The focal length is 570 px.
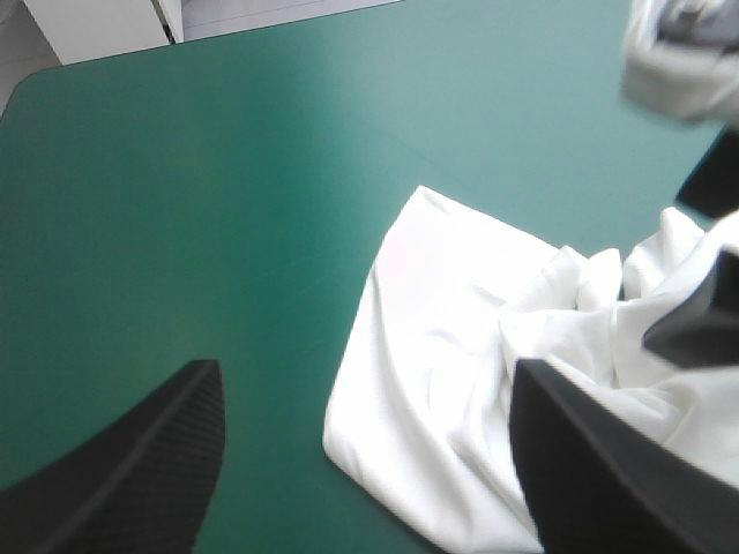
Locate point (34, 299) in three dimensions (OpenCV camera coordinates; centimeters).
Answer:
(-24.4, 3.8, 42.5)

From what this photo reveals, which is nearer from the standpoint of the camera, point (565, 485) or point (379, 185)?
point (565, 485)

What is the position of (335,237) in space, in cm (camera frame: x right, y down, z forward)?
(-2.2, -0.8, 41.9)

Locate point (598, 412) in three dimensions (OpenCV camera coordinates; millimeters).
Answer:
(38, 27, 93)

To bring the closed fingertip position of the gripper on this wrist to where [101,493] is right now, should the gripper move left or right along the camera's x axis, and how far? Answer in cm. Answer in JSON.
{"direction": "left", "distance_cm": 3.4}

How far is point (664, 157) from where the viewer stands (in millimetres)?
419

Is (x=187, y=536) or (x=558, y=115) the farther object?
(x=558, y=115)

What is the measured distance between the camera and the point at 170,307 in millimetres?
401

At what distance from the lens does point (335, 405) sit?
1.091ft

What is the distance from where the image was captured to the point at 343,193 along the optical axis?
44.6cm

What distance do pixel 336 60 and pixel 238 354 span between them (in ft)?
1.059

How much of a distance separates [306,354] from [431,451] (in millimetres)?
101

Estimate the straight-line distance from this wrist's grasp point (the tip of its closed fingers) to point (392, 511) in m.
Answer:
0.205

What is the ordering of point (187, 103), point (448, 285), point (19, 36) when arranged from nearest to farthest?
point (448, 285) < point (187, 103) < point (19, 36)

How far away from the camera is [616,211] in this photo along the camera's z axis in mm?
395

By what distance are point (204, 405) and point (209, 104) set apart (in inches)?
19.17

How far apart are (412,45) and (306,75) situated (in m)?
0.107

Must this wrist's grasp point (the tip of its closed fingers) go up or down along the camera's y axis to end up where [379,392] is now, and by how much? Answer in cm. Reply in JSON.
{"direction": "down", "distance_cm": 5.3}

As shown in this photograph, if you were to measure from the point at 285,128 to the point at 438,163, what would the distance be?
145mm

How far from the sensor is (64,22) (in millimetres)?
2016

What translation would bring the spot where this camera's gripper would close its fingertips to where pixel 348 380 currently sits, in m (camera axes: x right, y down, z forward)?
(-0.012, 0.048, 0.223)

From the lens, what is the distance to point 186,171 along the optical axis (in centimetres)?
49.1

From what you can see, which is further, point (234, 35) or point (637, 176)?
point (234, 35)

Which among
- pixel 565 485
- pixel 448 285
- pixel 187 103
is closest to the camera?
pixel 565 485

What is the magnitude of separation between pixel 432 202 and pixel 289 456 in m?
0.205

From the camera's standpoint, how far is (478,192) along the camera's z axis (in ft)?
1.395

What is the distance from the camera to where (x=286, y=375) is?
0.353 metres
